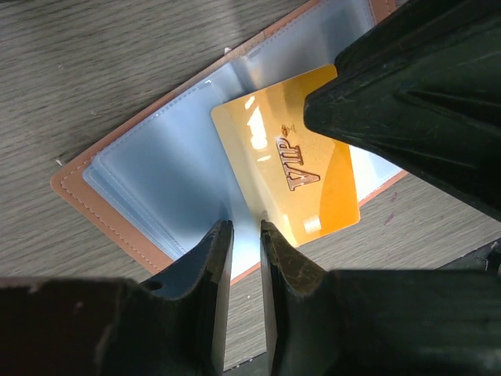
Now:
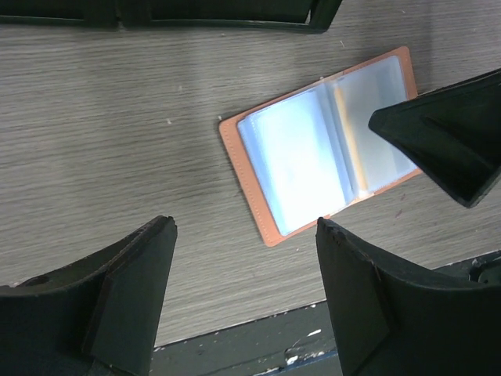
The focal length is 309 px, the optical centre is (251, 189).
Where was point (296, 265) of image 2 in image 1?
[251, 313]
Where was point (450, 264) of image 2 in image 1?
[462, 255]
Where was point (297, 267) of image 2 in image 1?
[252, 314]
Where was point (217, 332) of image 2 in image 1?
out of view
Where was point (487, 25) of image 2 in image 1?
out of view
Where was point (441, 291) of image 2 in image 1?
on the gripper
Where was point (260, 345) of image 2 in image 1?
out of view
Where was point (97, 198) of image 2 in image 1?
out of view
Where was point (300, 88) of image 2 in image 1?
[189, 79]
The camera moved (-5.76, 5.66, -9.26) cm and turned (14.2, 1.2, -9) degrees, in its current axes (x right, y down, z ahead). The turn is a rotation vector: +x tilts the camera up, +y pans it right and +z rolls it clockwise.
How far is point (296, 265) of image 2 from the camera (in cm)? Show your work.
Same point in image 1: (251, 313)
Lens distortion: small
Corrected for the turn = (251, 313) rotated by (-14.2, -1.2, 9) degrees = (215, 411)
Disparity in y = 411 - 265 = 146 px
Pixels from centre = 411 - 189 = 222 px
Depth = (focal length · move down - pixels from centre · move ahead) / disparity = (309 · 5.66 - 222 · (-9.26)) / 146 = (1748.94 - (-2055.72)) / 146 = 3804.66 / 146 = 26.1 cm
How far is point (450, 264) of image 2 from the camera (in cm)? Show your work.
Same point in image 1: (462, 255)
Lens distortion: small
Corrected for the turn = (462, 255) rotated by (-14.2, -1.2, 9) degrees = (454, 376)
Disparity in y = 376 - 264 = 112 px
Pixels from centre = 376 - 189 = 187 px
Depth = (focal length · move down - pixels from centre · move ahead) / disparity = (309 · 5.66 - 187 · (-9.26)) / 112 = (1748.94 - (-1731.62)) / 112 = 3480.56 / 112 = 31.1 cm
